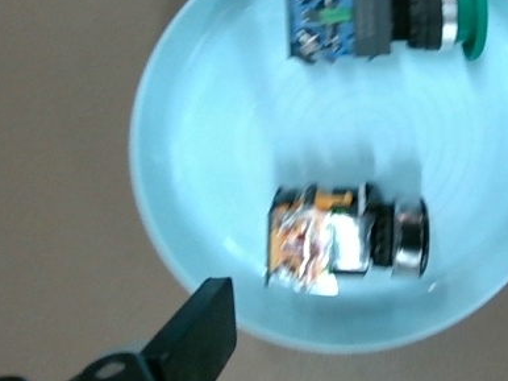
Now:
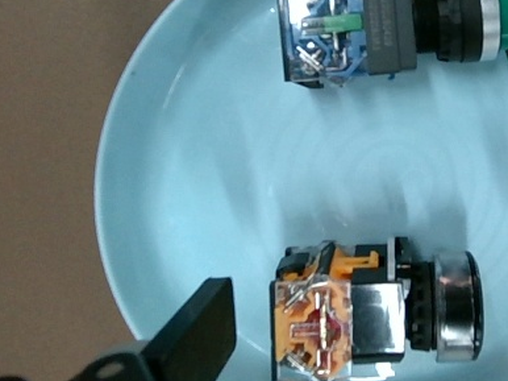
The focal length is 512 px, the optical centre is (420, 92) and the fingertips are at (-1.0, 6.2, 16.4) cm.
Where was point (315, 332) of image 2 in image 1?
[300, 251]
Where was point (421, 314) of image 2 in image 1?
[383, 240]
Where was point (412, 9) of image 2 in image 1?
[390, 7]
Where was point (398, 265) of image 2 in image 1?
[366, 203]
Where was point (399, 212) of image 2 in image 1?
[368, 164]
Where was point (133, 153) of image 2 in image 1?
[162, 105]
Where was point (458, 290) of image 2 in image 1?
[411, 225]
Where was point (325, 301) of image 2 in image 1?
[310, 227]
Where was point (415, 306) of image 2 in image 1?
[378, 234]
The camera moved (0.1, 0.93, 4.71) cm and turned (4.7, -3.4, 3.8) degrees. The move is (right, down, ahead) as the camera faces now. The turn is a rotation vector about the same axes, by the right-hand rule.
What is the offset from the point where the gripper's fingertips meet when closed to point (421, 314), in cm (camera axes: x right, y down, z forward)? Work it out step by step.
Same point in image 1: (383, 240)
Lens distortion: small
Without the rotation = (383, 240) rotated by (-4.7, 3.4, -3.8) degrees = (424, 288)
Parallax in y = 288 - 314 = -26 px
Pixels from centre = 288 - 92 = 196 px
Depth = (focal length × move down - pixels from centre × move ahead) / parallax = (512 × 0.93 - 196 × 4.71) / (-26) = (476.16 - 923.16) / (-26) = -447 / (-26) = 17.2 cm
Right of the camera = (x - centre x) × depth / focal length = (421 - 420) × 17.2 / 512 = 0.0 cm
Down from the camera = (y - centre y) × depth / focal length = (314 - 92) × 17.2 / 512 = 7.5 cm
Offset = (right, down, depth) - fingertips = (0.0, 7.5, 17.2) - (-1.0, 6.2, 16.4) = (1.0, 1.3, 0.8) cm
Between the fingers? maybe
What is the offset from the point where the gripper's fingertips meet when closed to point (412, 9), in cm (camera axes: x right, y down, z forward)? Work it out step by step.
Same point in image 1: (390, 7)
Lens distortion: small
Without the rotation = (390, 7) rotated by (-4.7, 3.4, -3.8) degrees = (416, 51)
Parallax in y = 51 - 9 = 42 px
Pixels from centre = 51 - 92 = -41 px
Depth = (focal length × move down - pixels from centre × move ahead) / parallax = (512 × 0.93 - (-41) × 4.71) / 42 = (476.16 - (-193.11)) / 42 = 669.27 / 42 = 15.9 cm
Right of the camera = (x - centre x) × depth / focal length = (412 - 420) × 15.9 / 512 = -0.2 cm
Down from the camera = (y - centre y) × depth / focal length = (9 - 92) × 15.9 / 512 = -2.6 cm
Offset = (right, down, depth) - fingertips = (-0.2, -2.6, 15.9) - (-1.0, 6.2, 16.4) = (0.8, -8.8, -0.5) cm
Between the fingers? no
